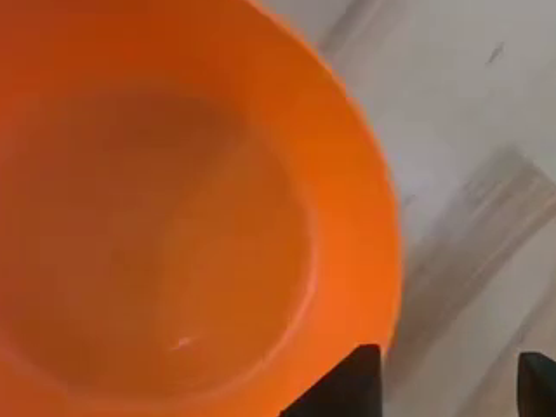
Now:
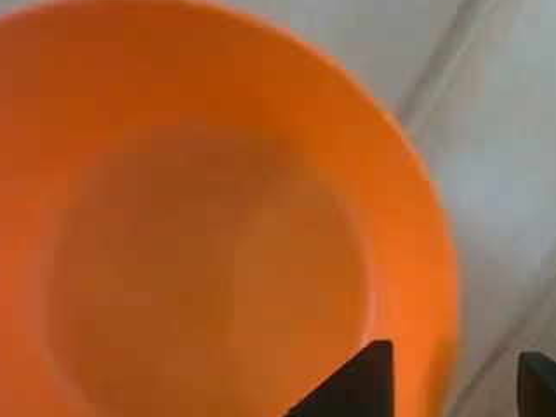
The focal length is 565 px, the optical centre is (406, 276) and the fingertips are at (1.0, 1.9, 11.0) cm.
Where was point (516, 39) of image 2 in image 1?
[418, 20]
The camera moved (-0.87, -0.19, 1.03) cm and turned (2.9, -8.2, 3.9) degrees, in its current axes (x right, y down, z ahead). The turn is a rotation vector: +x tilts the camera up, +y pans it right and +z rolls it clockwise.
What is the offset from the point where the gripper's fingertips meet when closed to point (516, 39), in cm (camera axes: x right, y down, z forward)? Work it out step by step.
Match in image 1: (418, 20)
Lens distortion: small
Corrected for the turn = (418, 20) rotated by (-2.9, 8.2, -3.9) degrees = (482, 48)
Parallax in x = 482 − 516 = -34 px
Pixels from centre = 482 − 406 = 76 px
Depth = (focal length × move right − pixels from centre × move ahead) ÷ parallax = (565 × (-0.87) − 76 × 1.03) ÷ (-34) = (-491.55 − 78.28) ÷ (-34) = -569.83 ÷ (-34) = 16.8 cm
Right of the camera = (x − centre x) × depth ÷ focal length = (516 − 406) × 16.8 ÷ 565 = 3.3 cm
Down from the camera = (y − centre y) × depth ÷ focal length = (39 − 276) × 16.8 ÷ 565 = -7.0 cm
Offset = (right, down, depth) − fingertips = (3.3, -7.0, 16.8) − (1.0, 1.9, 11.0) = (2.3, -8.9, 5.8) cm
If I closed now, would that point be between the fingertips? no
